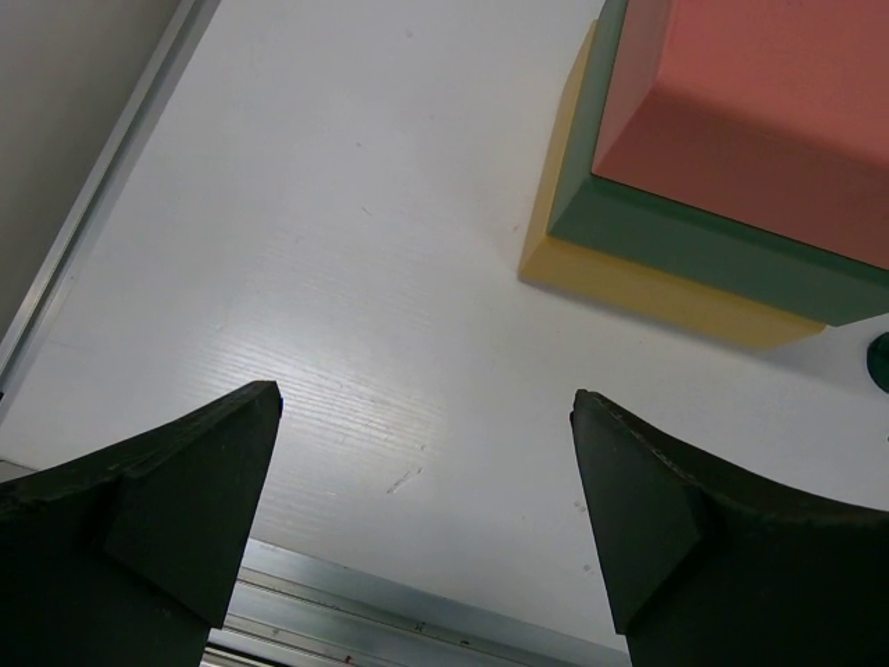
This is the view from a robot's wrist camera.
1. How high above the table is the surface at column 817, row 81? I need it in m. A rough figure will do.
0.22 meters
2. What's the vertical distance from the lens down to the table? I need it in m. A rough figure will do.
0.38 meters
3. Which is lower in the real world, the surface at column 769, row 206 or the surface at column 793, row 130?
the surface at column 769, row 206
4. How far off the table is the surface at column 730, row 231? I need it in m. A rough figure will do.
0.15 meters
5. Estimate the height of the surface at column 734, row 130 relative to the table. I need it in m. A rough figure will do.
0.21 meters
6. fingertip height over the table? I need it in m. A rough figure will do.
0.24 meters
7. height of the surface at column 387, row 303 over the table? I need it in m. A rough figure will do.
0.00 meters
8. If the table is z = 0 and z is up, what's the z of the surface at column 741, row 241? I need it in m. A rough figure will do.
0.14 meters
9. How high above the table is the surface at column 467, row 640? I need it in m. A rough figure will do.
0.00 meters
